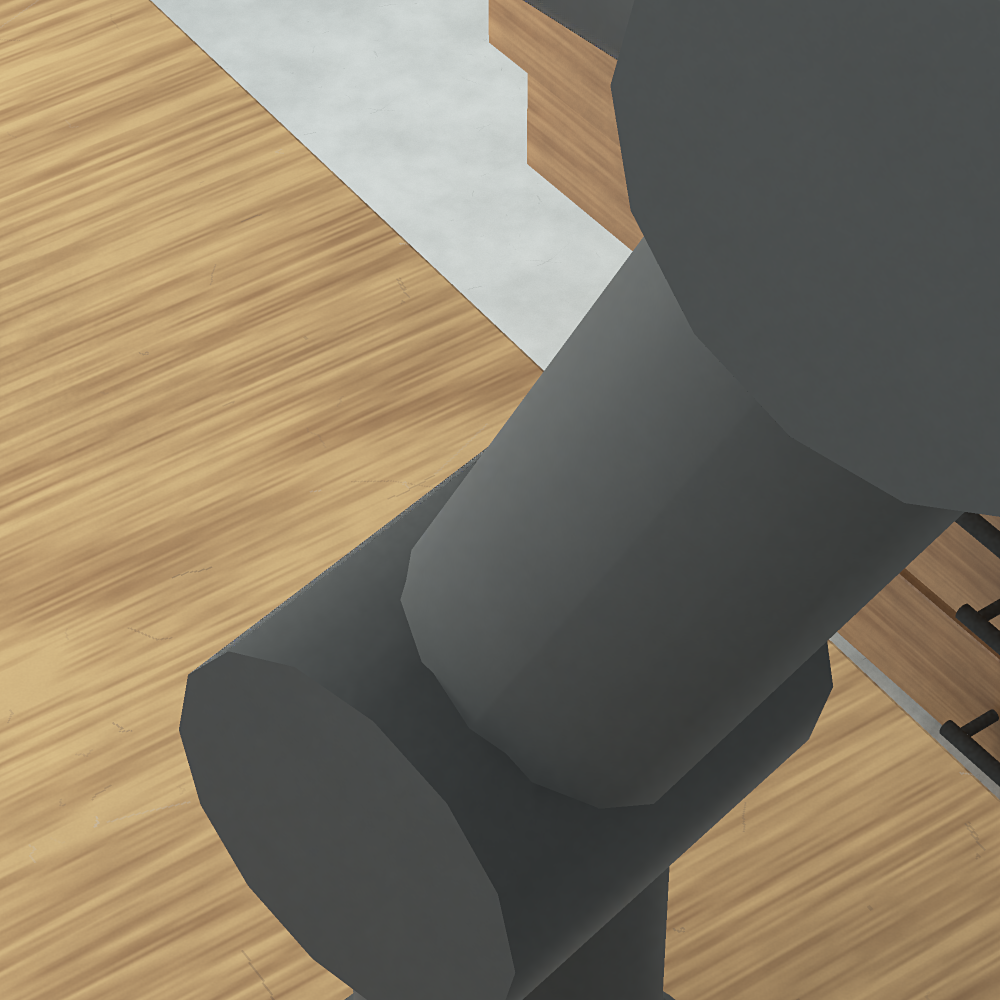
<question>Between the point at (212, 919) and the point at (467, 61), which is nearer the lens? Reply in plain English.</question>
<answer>It looks like the point at (212, 919) is nearer.</answer>
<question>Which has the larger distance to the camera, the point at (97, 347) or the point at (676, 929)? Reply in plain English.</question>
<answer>The point at (97, 347) is further.</answer>
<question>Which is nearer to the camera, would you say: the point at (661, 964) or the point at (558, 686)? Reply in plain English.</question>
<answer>That would be the point at (558, 686).</answer>
